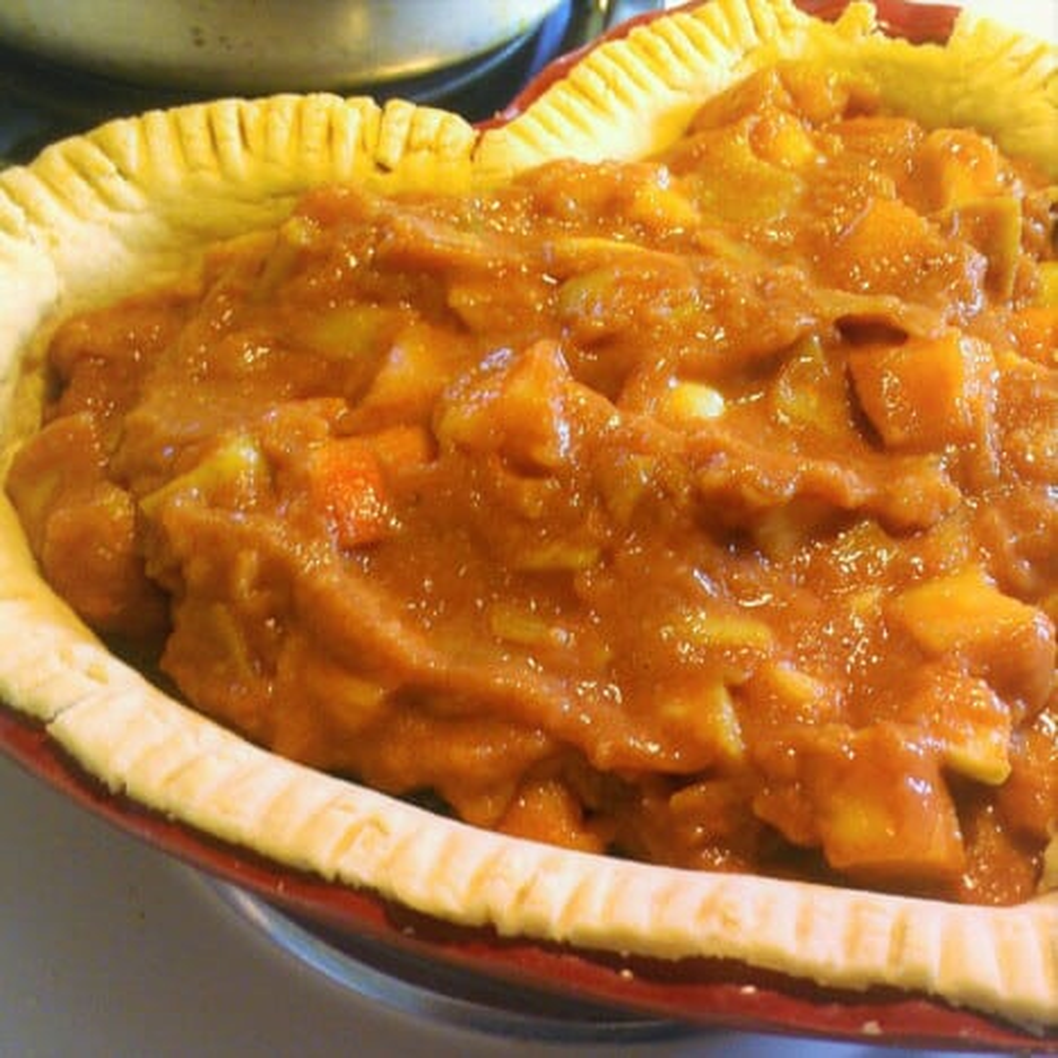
Going straight from the carrot piece at (351, 491) to the diced apple chunk at (885, 808) covers 11 cm.
The camera sees the carrot piece at (351, 491) at a depth of 35 cm.
As the crow flies, the point at (1022, 776) to the point at (842, 738) is 4 cm.
